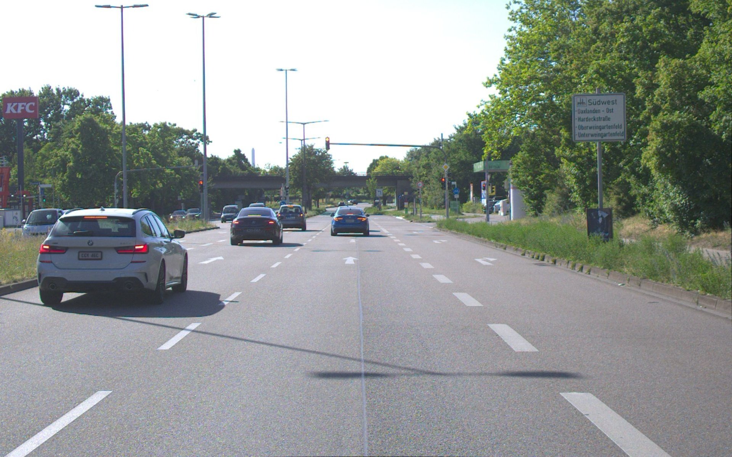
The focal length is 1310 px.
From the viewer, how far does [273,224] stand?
48.5 m

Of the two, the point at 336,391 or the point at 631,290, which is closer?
the point at 336,391

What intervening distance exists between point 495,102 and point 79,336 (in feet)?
204

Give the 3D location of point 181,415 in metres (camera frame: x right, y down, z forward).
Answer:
(-1.29, 1.35, 9.29)

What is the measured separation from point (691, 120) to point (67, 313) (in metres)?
23.2

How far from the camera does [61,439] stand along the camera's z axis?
8.25 metres

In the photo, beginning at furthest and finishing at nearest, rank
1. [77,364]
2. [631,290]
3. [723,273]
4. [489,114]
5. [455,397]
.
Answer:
[489,114] > [631,290] > [723,273] > [77,364] > [455,397]

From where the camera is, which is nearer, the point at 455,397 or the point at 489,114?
the point at 455,397

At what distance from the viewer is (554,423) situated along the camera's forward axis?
9.05 m

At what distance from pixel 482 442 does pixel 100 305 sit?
37.4ft

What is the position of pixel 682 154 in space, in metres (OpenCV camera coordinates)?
(8.99, -1.94, 36.88)

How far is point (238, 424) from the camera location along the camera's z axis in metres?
8.96

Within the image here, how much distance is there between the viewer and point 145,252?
60.7 ft

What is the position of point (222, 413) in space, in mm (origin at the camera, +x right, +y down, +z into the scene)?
(-1018, 1365, 9438)

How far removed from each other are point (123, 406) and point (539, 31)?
64.5m

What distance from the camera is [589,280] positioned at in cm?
2596

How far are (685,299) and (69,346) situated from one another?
1103 cm

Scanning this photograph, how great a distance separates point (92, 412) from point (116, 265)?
30.1ft

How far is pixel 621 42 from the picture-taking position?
4443cm

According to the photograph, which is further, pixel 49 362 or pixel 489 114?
pixel 489 114

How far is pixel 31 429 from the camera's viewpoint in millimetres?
8626

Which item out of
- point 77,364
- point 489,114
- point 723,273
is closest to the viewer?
point 77,364

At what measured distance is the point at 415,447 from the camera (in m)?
8.13
